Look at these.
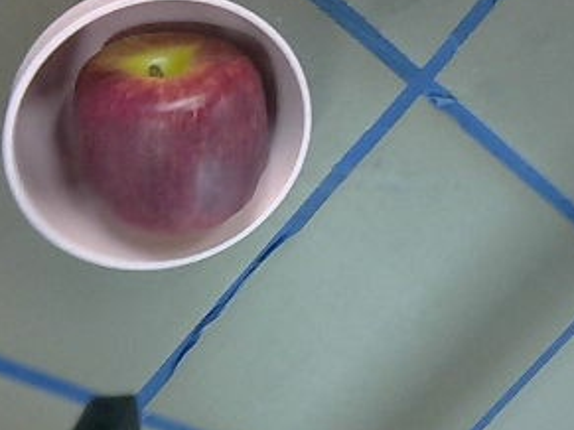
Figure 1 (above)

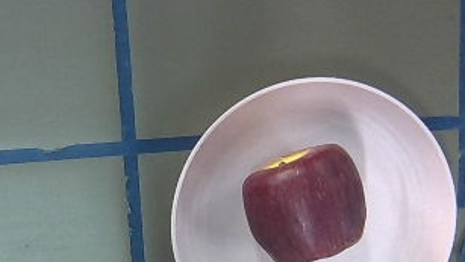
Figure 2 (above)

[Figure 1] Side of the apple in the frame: left.
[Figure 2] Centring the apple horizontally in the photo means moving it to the left.
